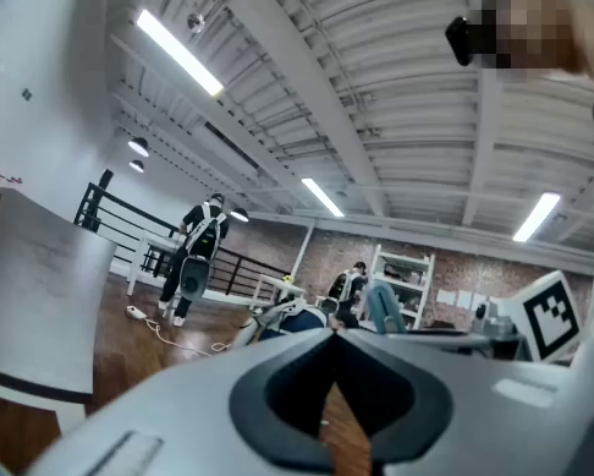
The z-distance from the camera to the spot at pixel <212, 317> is 2.38 m.
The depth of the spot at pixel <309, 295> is 3.85 m.
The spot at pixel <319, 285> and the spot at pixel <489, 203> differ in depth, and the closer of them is the spot at pixel <489, 203>.
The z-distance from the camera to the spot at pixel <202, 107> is 2.25 m.
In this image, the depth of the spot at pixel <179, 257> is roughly 1.77 m.
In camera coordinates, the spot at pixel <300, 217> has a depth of 4.74 m.
